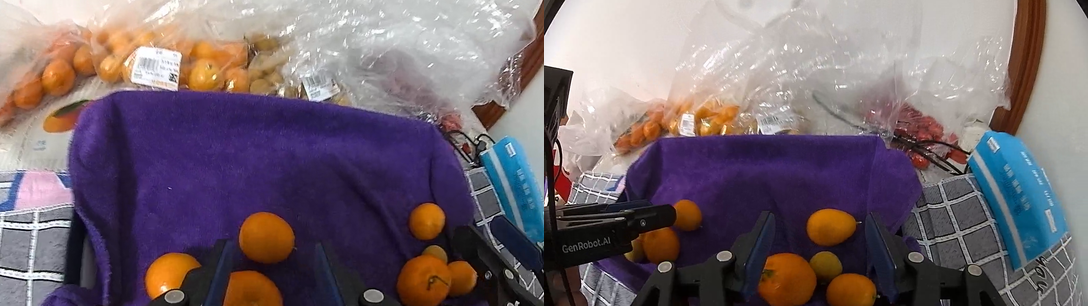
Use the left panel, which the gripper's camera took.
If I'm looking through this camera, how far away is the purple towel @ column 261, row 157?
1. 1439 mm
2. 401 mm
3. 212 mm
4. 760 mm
3.
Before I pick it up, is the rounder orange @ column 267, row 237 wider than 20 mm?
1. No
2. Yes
2.
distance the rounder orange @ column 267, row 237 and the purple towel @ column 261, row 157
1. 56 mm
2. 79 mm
2.
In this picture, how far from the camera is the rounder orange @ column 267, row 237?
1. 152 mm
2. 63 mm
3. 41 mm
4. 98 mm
1.
